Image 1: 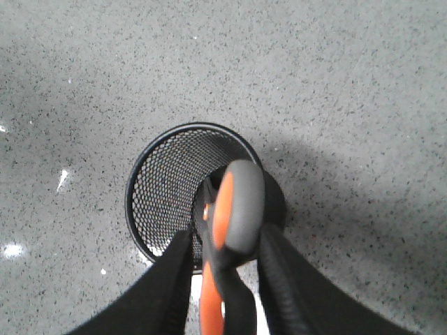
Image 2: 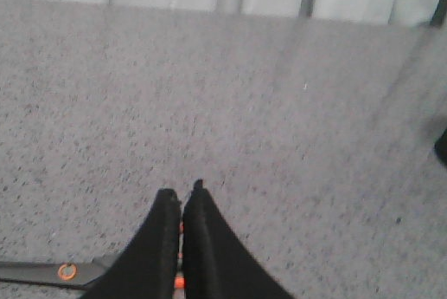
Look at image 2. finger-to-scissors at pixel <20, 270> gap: 7.6 inches
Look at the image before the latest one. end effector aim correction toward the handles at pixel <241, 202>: Right: 0.1 inches and up: 0.9 inches
